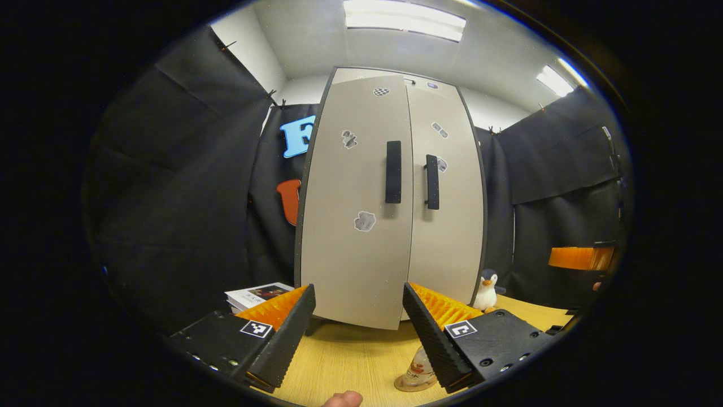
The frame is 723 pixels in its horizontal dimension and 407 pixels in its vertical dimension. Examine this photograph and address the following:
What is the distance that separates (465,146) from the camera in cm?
51.9

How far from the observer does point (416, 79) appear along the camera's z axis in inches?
22.37

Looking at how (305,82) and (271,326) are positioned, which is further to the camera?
(305,82)

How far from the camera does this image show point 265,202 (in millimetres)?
1023

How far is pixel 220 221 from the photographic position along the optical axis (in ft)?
2.379

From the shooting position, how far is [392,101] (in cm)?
43.9

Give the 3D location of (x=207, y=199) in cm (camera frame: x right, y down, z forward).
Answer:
(-74.4, -3.6, 64.1)

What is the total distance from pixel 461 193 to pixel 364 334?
1.994 feet

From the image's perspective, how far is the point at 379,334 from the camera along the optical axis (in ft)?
1.482

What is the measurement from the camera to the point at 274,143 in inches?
42.59

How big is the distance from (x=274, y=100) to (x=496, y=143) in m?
1.950

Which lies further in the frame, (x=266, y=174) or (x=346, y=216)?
(x=266, y=174)

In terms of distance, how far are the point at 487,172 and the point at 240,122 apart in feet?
5.748

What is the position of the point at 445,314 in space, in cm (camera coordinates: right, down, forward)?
(5.5, 7.9, 8.8)

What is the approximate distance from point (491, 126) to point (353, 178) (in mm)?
1793

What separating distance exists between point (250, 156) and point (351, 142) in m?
0.861

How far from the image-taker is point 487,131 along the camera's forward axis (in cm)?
114.5

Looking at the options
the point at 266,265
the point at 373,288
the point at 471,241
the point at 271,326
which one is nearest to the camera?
the point at 271,326

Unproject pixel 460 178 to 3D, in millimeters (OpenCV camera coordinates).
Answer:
(312, -98, 501)

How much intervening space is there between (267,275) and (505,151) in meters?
2.153

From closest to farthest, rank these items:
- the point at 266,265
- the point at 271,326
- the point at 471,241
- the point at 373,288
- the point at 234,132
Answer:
the point at 271,326 < the point at 373,288 < the point at 471,241 < the point at 234,132 < the point at 266,265

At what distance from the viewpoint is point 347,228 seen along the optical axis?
0.426m

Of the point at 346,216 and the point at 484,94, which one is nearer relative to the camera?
the point at 346,216
